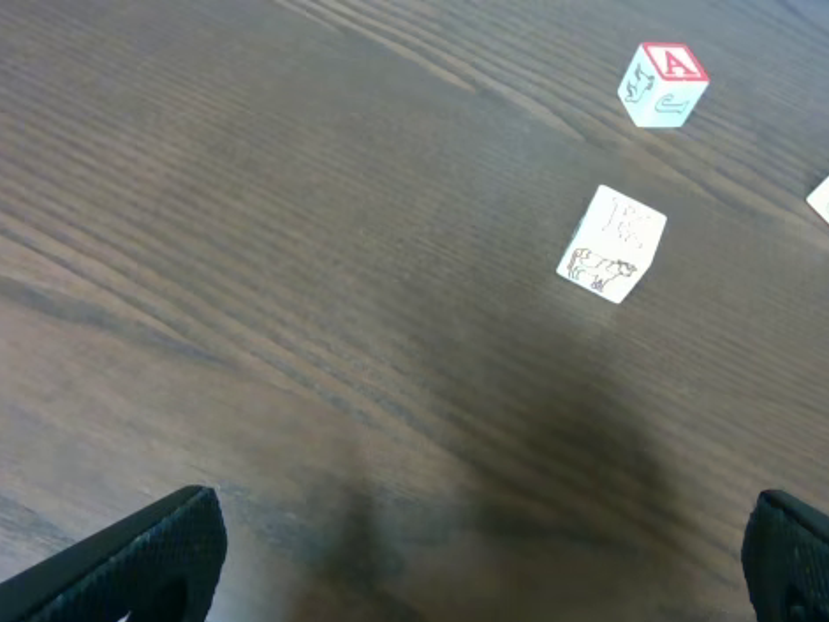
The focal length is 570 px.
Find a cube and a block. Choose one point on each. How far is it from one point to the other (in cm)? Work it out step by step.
Cube: pixel (664, 81), depth ~ 28.0 cm
Block: pixel (609, 254), depth ~ 21.9 cm
Offset in the image plane ~ 10.1 cm
Depth offset = 28.0 - 21.9 = 6.1 cm
Total distance = sqrt(offset in the image plane**2 + depth offset**2) = sqrt(10.1**2 + 6.1**2) = 11.8 cm
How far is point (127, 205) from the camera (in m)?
0.213
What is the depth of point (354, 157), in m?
0.250
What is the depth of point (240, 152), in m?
0.238
